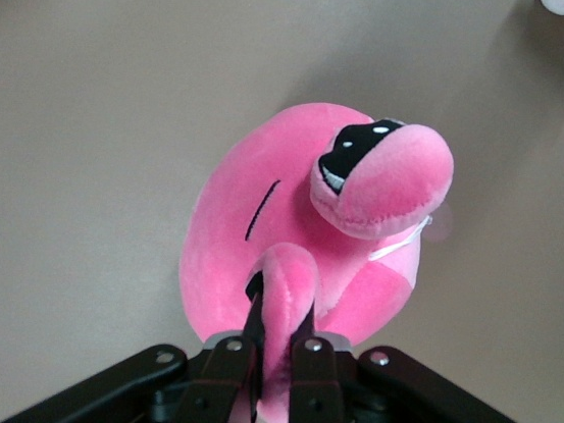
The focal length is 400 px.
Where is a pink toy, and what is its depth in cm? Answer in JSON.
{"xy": [320, 201], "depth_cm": 16.0}
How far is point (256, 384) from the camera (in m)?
0.12
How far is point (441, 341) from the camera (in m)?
0.48
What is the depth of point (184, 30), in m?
0.42
